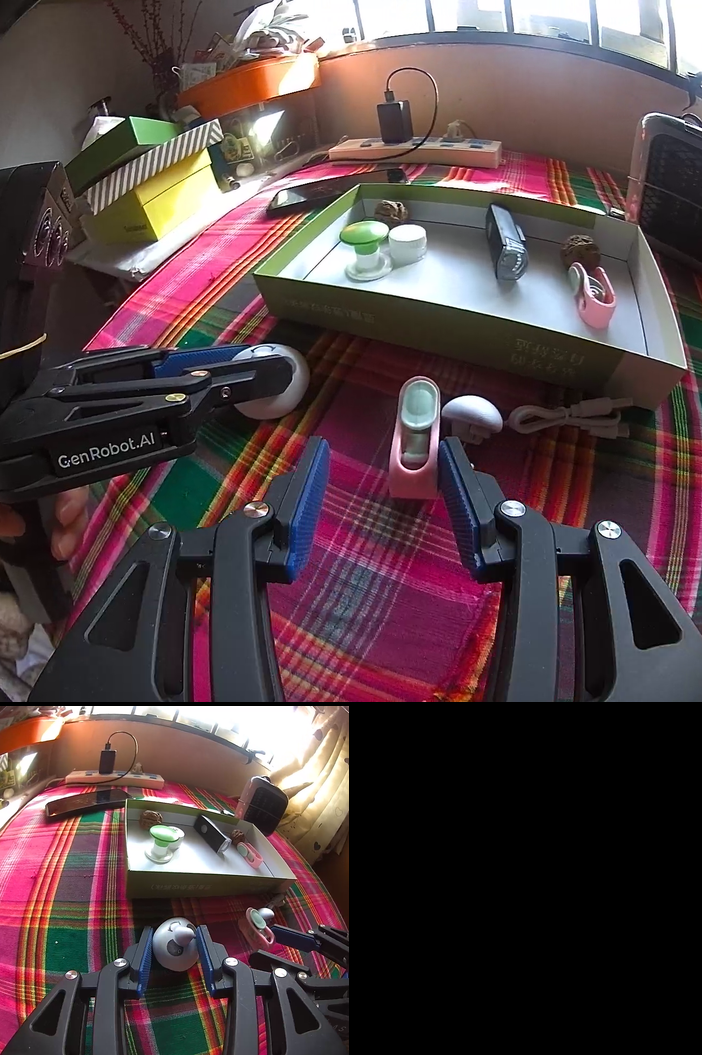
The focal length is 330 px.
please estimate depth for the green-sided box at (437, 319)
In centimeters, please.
15.0 cm

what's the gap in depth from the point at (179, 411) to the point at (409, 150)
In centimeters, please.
30.1 cm

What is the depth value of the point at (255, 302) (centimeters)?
24.1 cm

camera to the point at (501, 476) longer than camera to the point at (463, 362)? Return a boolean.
False

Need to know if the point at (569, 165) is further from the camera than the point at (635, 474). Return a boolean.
True

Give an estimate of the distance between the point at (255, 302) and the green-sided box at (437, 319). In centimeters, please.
14.5 cm

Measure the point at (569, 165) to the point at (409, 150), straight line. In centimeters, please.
25.2 cm

